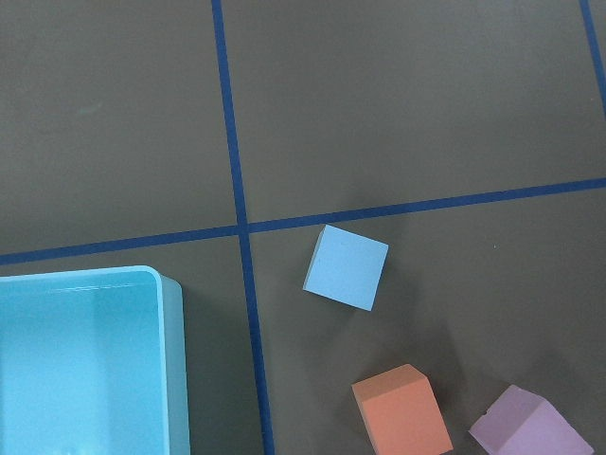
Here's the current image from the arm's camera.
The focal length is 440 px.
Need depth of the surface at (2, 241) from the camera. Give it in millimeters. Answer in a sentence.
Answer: The surface at (2, 241) has a depth from the camera of 434 mm.
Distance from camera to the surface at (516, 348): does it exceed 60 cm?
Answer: No.
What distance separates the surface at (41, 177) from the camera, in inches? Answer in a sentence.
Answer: Relative to the camera, the surface at (41, 177) sits at a depth of 17 in.
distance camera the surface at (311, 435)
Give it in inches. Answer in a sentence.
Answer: The distance between the lens and the surface at (311, 435) is 17 in.
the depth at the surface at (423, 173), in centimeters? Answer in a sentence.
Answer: In camera coordinates, the surface at (423, 173) has a depth of 45 cm.
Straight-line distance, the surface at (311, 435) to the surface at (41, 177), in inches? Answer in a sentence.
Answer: distance from the surface at (311, 435) to the surface at (41, 177) is roughly 15 in
